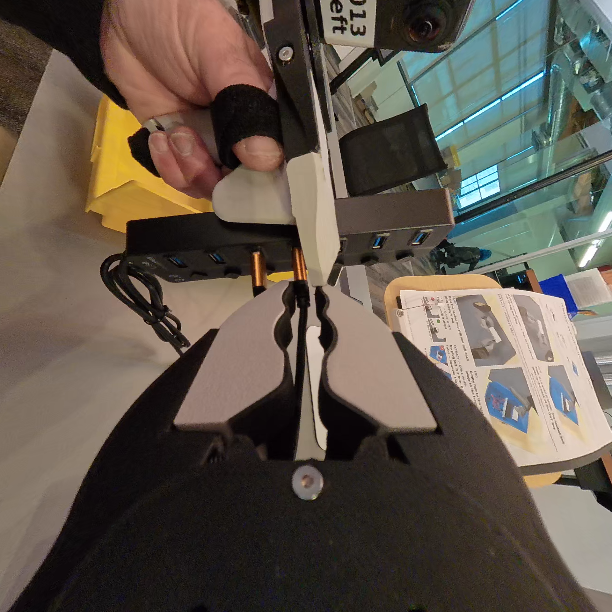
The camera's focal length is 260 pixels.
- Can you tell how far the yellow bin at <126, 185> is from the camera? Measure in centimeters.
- 21.5 centimeters.
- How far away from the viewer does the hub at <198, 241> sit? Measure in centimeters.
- 12.8 centimeters.
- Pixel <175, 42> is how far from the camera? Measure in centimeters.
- 11.9 centimeters.
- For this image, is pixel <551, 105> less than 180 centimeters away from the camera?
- Nope.
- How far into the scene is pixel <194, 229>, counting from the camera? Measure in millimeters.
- 130 millimeters.
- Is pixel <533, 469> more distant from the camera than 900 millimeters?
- Nope.
